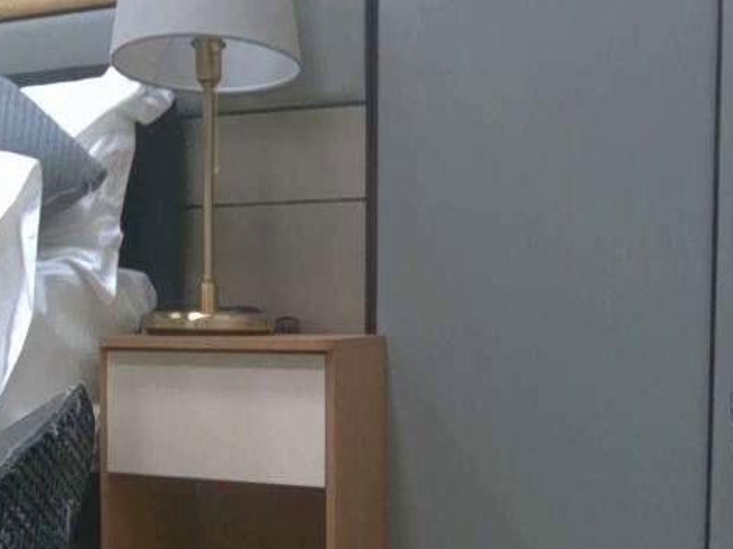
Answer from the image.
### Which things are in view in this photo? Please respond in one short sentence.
A lamp, a nightstand, part of a bed with pillows, and grey wall panels are in view.

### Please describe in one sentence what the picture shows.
The picture shows a lamp with a white shade and a brass-coloured base standing on a wooden nightstand with a pale drawer front, beside a bed with white bedding and in front of grey panels.

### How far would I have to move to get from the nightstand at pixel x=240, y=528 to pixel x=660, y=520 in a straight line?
approx. 0.73 m

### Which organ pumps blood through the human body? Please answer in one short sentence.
The heart pumps blood through the human body.

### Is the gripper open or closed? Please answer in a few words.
No gripper is visible.

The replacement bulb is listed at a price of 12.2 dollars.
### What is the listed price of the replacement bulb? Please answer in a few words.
12.2 dollars.

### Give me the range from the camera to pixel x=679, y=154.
approx. 1.22 m

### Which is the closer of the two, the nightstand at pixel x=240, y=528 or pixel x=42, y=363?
pixel x=42, y=363

